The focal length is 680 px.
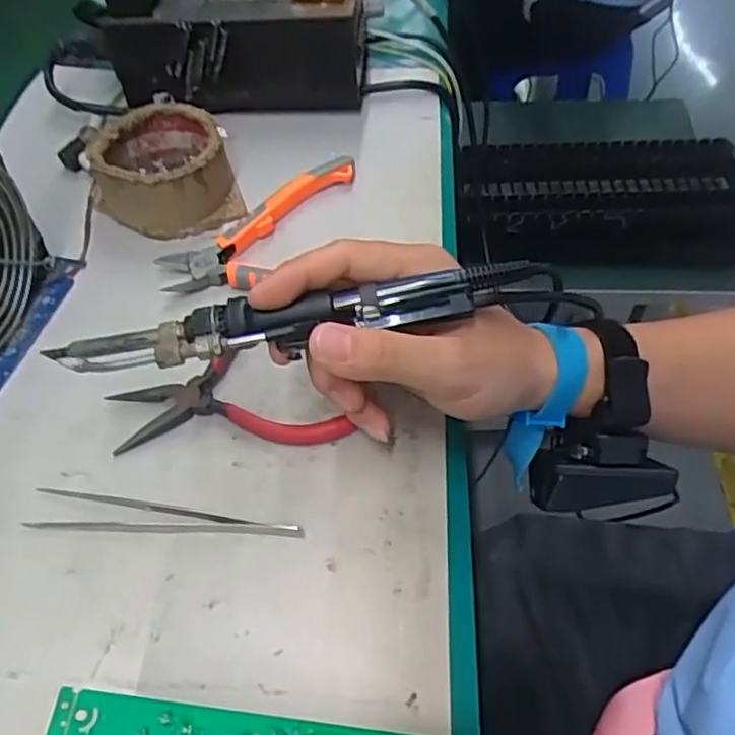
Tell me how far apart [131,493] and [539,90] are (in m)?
1.224

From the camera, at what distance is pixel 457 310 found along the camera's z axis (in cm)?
29.0

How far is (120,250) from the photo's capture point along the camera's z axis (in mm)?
428

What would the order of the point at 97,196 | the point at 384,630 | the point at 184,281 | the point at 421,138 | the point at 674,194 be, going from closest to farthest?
the point at 384,630 < the point at 184,281 < the point at 97,196 < the point at 421,138 < the point at 674,194

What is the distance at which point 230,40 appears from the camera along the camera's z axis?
470 mm

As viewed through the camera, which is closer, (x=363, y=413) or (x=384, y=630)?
(x=384, y=630)

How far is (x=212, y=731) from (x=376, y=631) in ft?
0.286

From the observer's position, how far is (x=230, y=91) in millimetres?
492

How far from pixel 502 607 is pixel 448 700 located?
23.0 centimetres

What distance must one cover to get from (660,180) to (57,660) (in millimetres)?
816

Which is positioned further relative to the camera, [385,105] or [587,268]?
[587,268]

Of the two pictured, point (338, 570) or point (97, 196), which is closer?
point (338, 570)

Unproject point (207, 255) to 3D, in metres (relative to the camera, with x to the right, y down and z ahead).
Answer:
(-0.098, -0.069, 0.418)

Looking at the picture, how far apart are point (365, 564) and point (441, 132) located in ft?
1.084

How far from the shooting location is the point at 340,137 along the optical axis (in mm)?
502

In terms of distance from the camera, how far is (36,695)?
0.900ft

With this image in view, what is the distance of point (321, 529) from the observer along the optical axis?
0.314 metres

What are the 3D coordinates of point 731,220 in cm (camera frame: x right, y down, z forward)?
(40.9, -16.5, 76.8)

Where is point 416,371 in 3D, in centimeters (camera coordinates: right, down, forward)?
(2.0, 0.1, 28.4)

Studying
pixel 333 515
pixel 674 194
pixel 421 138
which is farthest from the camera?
pixel 674 194

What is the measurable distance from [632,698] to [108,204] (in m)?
0.454

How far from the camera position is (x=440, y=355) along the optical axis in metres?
0.286

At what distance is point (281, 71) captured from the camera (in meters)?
0.491
